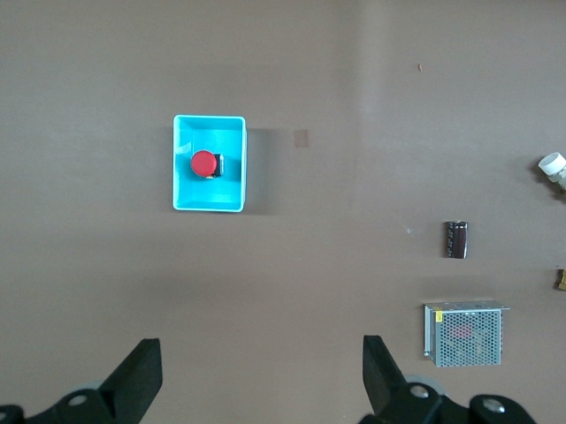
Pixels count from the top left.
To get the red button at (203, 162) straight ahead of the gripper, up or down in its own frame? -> Up.
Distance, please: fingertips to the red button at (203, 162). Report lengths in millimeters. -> Approximately 394 millimeters.
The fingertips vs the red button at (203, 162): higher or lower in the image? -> Lower.
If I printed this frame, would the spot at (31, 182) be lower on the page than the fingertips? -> No.
